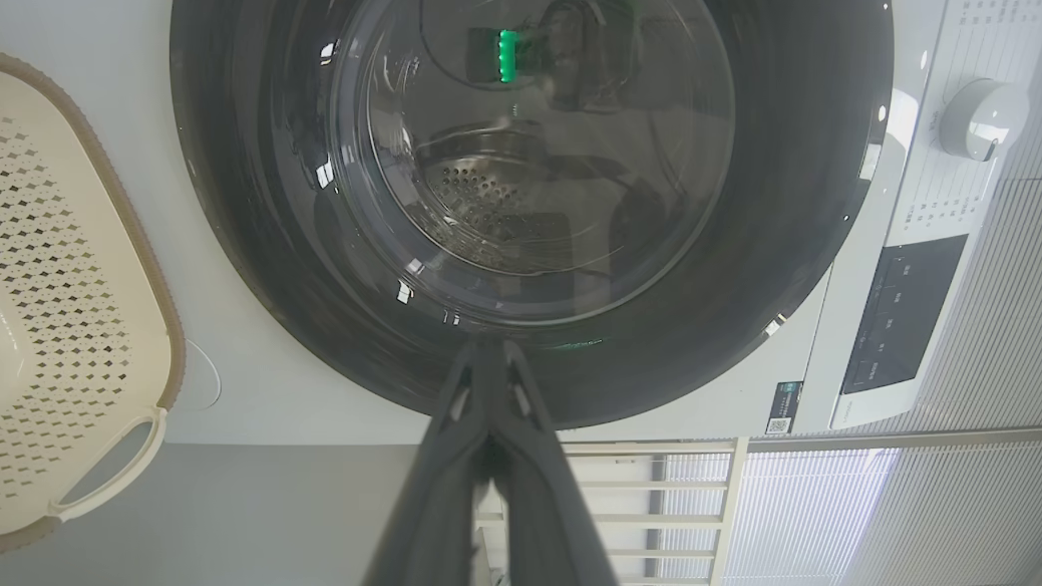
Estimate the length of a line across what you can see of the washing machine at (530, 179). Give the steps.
Real size ≈ 63.7 cm
Edge pixels: (191, 179), (994, 179)
Size in the image = 994 - 191 = 803 px
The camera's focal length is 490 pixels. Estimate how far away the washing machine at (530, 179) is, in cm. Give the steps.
Depth = focal length · real size / size in the image = 490 · 63.7 / 803 = 38.9 cm
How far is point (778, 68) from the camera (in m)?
0.319
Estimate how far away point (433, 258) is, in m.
0.431
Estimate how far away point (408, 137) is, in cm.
38.9
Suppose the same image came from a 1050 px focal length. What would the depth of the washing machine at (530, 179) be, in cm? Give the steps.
Depth = focal length · real size / size in the image = 1050 · 63.7 / 803 = 83.3 cm
